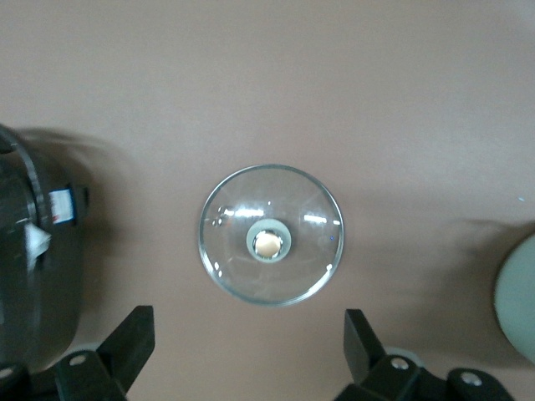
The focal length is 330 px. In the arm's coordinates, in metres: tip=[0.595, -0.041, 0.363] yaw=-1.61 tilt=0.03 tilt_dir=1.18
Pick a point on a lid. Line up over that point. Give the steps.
Lid: pixel (272, 230)
Spot straight below the gripper: (270, 227)
Gap right in the image ~ 0.003 m
Gap up in the image ~ -0.004 m
Image right, in the arm's axes = (cos(yaw), sin(yaw)) = (cos(-1.61), sin(-1.61)) = (-0.039, -0.999)
Image up, in the arm's axes = (-sin(yaw), cos(yaw)) = (0.999, -0.039)
Move = gap right * image right + gap up * image up = 0.003 * (-0.039, -0.999) + (-0.004) * (0.999, -0.039) = (-0.004, -0.003) m
Target = tip + move = (0.595, -0.041) + (-0.004, -0.003) = (0.591, -0.044) m
Distance to move = sqrt((-0.004)**2 + (-0.003)**2) = 0.005 m
Lined up before the move (within 0.02 m)? 0.005 < 0.02, so yes
